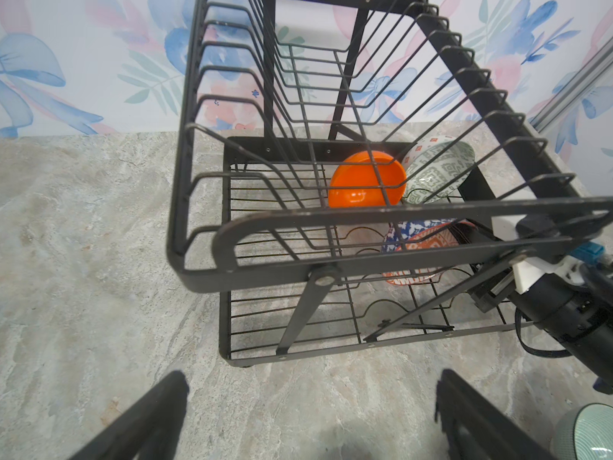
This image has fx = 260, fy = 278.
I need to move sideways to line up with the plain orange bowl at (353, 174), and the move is six centimetres right.
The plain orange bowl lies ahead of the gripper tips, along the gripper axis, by twenty-eight centimetres.
